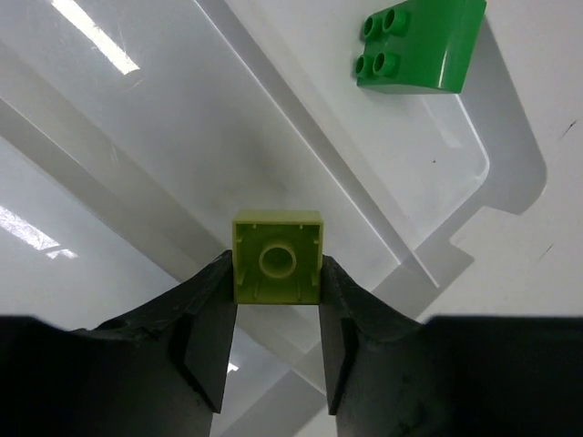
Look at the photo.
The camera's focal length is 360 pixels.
> How far off is the lime yellow-green lego at (x=278, y=238) from whoever took this picture?
The lime yellow-green lego at (x=278, y=238) sits about 0.133 m away.
> How far off is the spot at pixel (x=209, y=102) from whoever took this picture?
The spot at pixel (x=209, y=102) sits about 0.150 m away.
> How far off is the spot at pixel (x=448, y=74) from whoever took this picture?
The spot at pixel (x=448, y=74) sits about 0.129 m away.
> How far off is the white tray at (x=183, y=137) from whoever took this picture?
The white tray at (x=183, y=137) sits about 0.151 m away.
> How far off is the dark green lego at (x=419, y=44) from whoever took this picture?
The dark green lego at (x=419, y=44) sits about 0.131 m away.
> How far off is the spot at pixel (x=328, y=299) from whoever took this picture?
The spot at pixel (x=328, y=299) sits about 0.098 m away.
